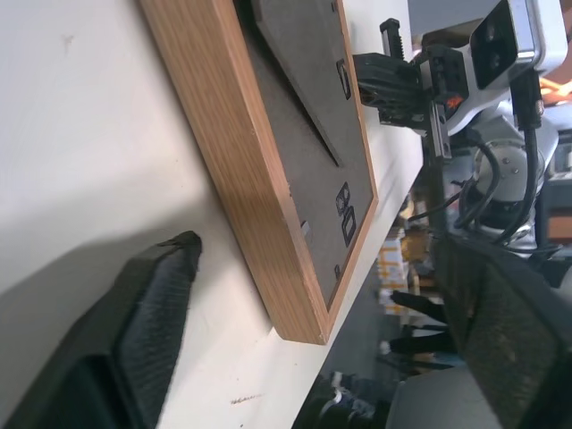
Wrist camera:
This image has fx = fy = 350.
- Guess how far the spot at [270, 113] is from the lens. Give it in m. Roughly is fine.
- The depth is 0.11 m.
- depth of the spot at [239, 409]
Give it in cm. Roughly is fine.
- Roughly 13 cm from the viewpoint.
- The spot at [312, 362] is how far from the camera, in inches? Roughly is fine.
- 7 in.
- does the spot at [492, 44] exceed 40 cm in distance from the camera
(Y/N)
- N
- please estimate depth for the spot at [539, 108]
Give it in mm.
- Looks like 195 mm.
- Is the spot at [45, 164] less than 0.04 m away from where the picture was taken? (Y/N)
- N
